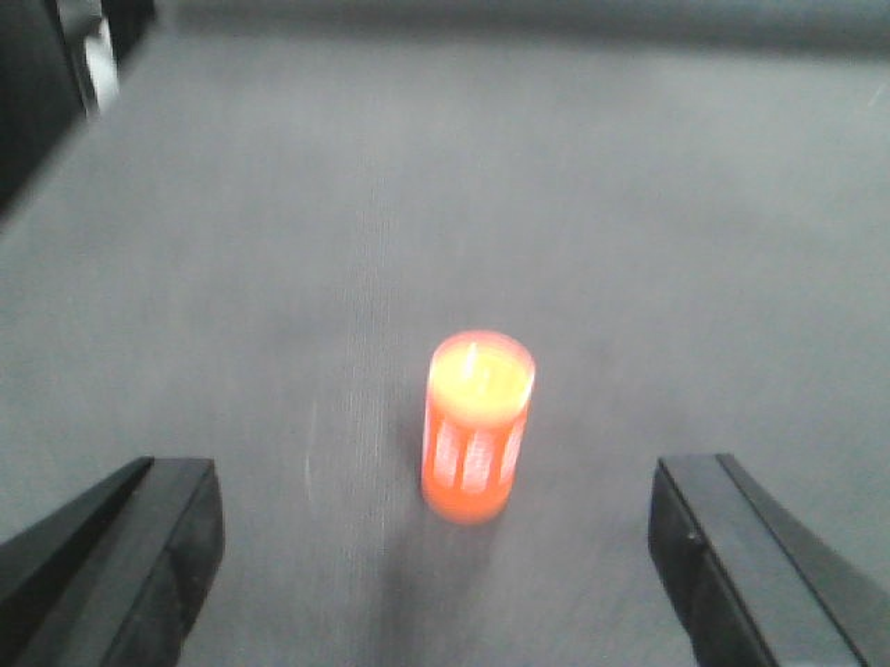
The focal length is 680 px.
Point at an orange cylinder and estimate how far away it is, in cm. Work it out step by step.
Position in the image: (474, 425)
Opposite edges: (425, 417), (524, 434)
Size in pixels = sqrt((524 - 425)^2 + (434 - 417)^2) = 100 px
Real size: about 4.2 cm
Distance = focal length * real size / size in pixels = 680 * 4.2 / 100 = 28.6 cm
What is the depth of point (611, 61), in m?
0.74
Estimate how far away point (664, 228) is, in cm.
51.7
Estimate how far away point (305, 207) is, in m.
0.51
